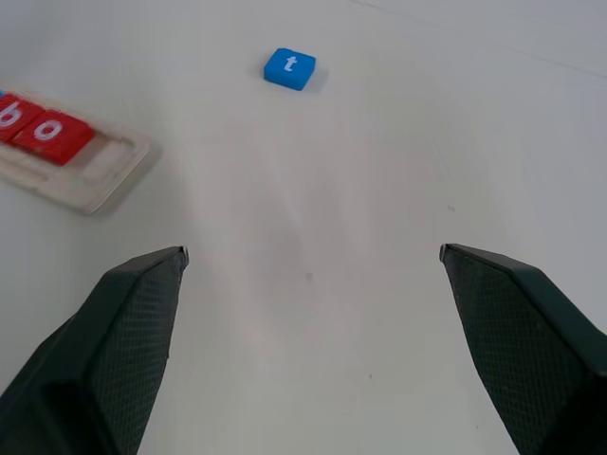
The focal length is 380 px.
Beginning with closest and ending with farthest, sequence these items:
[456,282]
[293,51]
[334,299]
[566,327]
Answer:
[566,327]
[456,282]
[334,299]
[293,51]

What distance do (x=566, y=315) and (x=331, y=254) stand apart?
5.92 inches

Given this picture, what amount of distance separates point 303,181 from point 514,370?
0.586 ft

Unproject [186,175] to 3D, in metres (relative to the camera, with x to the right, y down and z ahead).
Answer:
(-0.070, -0.032, 0.235)

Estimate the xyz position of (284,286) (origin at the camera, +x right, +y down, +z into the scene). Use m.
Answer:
(-0.007, 0.032, 0.201)

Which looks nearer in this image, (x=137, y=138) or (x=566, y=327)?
(x=566, y=327)

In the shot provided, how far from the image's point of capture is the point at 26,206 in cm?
21.7

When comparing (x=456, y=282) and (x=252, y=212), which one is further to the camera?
(x=252, y=212)

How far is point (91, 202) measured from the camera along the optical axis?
0.218 meters

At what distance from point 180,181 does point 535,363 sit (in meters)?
0.210

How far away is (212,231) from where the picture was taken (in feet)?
0.711

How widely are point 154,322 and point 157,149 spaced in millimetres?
190

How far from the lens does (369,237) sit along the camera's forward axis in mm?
216

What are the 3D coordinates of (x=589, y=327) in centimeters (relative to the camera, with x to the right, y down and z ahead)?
(4.8, 1.7, 6.1)

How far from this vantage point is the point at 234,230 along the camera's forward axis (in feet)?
0.714

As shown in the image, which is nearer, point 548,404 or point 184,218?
point 548,404

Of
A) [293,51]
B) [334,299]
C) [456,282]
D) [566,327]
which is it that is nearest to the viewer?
[566,327]

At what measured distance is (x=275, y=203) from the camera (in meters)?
0.228

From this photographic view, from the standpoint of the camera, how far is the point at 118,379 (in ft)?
0.206

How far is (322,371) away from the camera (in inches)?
6.95

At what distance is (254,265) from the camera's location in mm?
207

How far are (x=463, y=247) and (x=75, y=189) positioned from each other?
21.6 centimetres

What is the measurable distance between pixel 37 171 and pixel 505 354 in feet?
0.837
